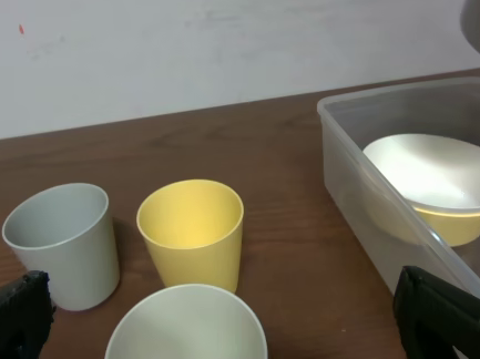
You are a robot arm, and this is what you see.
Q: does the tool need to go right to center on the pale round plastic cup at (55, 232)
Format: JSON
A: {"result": false}
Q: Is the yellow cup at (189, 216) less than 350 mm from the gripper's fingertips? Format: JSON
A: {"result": true}
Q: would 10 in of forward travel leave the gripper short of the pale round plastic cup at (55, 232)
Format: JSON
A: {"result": false}
